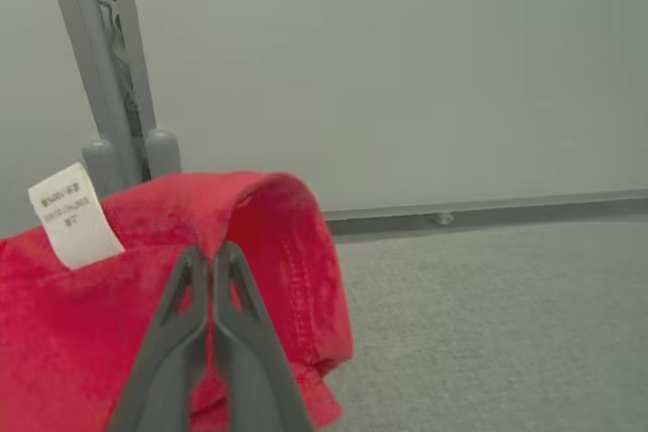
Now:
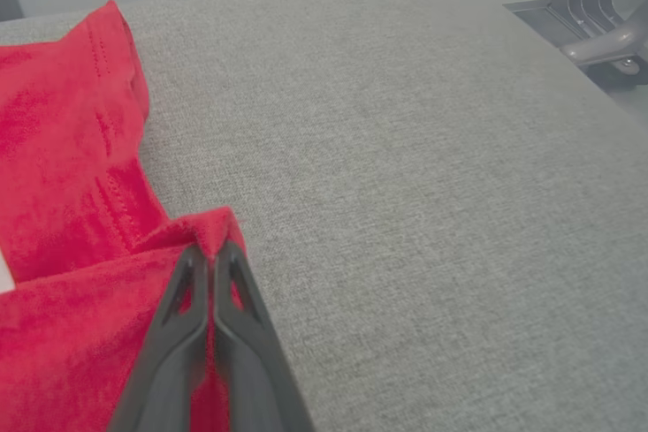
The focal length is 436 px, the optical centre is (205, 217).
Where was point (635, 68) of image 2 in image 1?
out of view
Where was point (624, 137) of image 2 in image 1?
out of view
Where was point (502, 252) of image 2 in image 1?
out of view
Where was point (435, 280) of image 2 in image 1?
out of view
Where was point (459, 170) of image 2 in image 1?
out of view
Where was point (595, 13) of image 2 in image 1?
out of view
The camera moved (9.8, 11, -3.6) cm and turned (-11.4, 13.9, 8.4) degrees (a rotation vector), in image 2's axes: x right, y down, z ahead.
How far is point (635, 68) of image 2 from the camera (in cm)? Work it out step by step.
Same point in image 1: out of view, so can't triangulate
Depth by eye ≈ 69.4 cm
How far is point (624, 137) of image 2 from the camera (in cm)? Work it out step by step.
Same point in image 1: out of view, so can't triangulate
Depth by eye ≈ 19.8 cm
